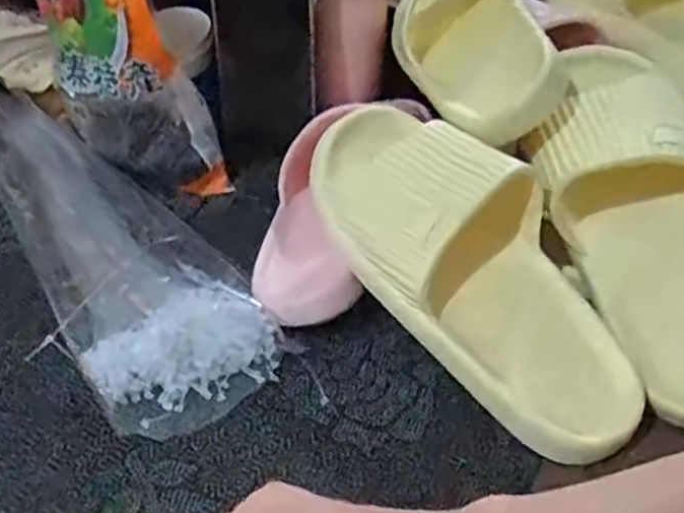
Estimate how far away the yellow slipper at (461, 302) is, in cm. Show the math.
Opposite edges: (338, 120), (639, 424)
Actual span across the line of sight ≈ 26.0 cm
Span in the image = sqrt((639 - 338)^2 + (424 - 120)^2) = 428 px
Focal length ≈ 760 px
Depth = focal length * actual span / span in the image = 760 * 26.0 / 428 = 46.2 cm
